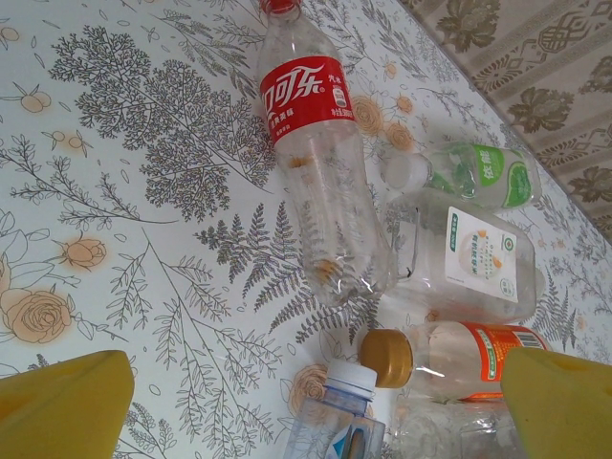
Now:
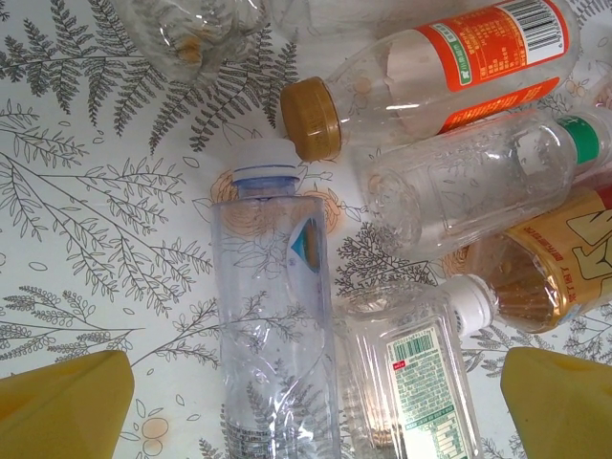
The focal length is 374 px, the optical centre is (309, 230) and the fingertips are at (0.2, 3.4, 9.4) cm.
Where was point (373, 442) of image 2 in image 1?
out of view
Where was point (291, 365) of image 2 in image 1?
out of view
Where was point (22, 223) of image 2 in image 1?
[162, 350]
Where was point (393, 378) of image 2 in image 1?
out of view
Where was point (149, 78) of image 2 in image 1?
[290, 280]
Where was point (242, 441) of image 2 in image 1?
out of view
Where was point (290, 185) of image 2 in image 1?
[362, 402]
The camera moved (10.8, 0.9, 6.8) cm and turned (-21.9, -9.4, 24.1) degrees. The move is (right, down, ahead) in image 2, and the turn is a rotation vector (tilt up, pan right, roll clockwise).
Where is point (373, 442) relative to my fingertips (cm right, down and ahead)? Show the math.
Match in image 1: out of view, so can't triangulate
Depth ≈ 17.7 cm
Right of the camera ≈ 3.1 cm
Down from the camera ≈ 10.2 cm
Offset = (right, down, depth) - fingertips = (3.1, 10.2, 17.7) - (0.2, 3.4, 9.4) = (2.9, 6.8, 8.3) cm
Between the fingers? no
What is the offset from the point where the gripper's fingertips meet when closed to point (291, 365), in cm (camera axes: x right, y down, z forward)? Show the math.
Match in image 1: out of view, so can't triangulate
Depth ≈ 18.1 cm
Right of the camera = (x - centre x) · depth / focal length = (291 - 309) · 18.1 / 374 = -0.9 cm
Down from the camera = (y - centre y) · depth / focal length = (365 - 230) · 18.1 / 374 = 6.5 cm
Offset = (right, down, depth) - fingertips = (-0.9, 6.5, 18.1) - (0.2, 3.4, 9.4) = (-1.1, 3.1, 8.7) cm
Between the fingers? no
